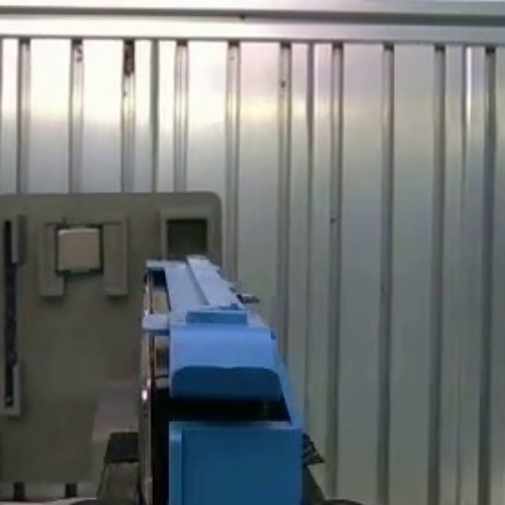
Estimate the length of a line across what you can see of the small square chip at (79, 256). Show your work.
Actual size: about 3.3 cm
Opposite edges: (79, 227), (79, 273)
Apparent size = 273 - 227 = 46 px
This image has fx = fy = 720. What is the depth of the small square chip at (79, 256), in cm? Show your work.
Depth = focal length * actual size / apparent size = 720 * 3.3 / 46 = 51.7 cm
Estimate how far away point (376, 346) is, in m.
0.552
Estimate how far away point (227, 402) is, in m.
0.116
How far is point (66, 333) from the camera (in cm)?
54.1
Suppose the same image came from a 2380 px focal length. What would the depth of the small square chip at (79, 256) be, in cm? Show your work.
Depth = focal length * actual size / apparent size = 2380 * 3.3 / 46 = 170.7 cm
